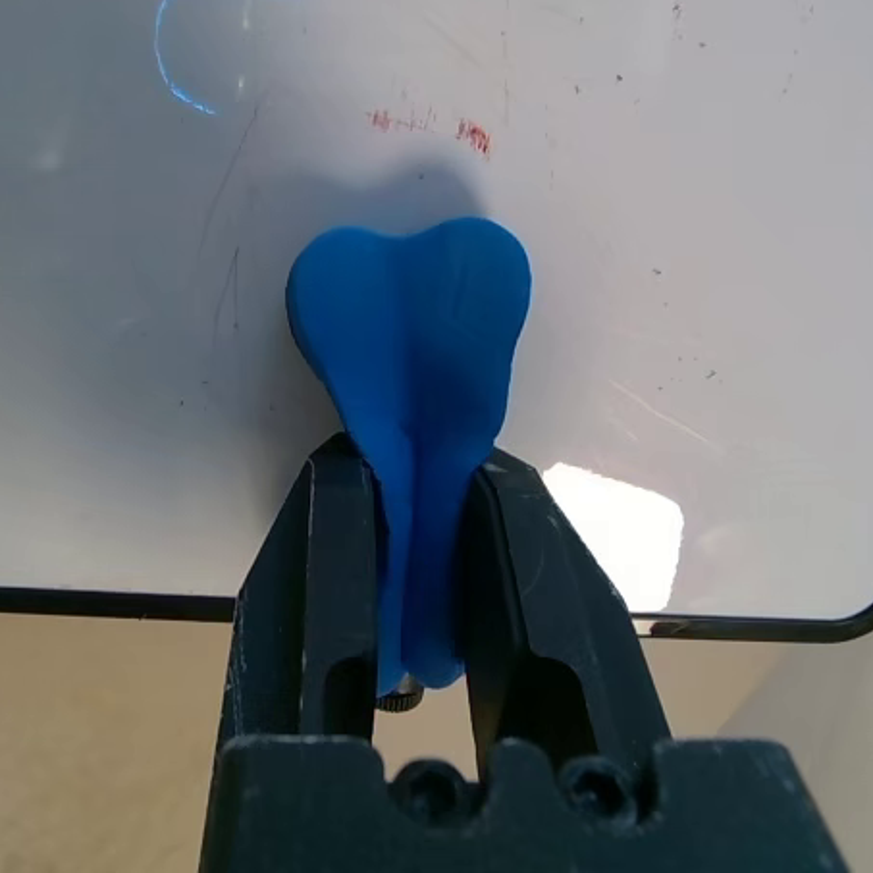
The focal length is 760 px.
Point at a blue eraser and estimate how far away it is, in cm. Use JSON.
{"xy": [407, 324], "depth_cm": 10.9}
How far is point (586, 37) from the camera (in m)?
0.118
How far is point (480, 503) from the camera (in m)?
0.104
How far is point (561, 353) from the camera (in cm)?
13.8
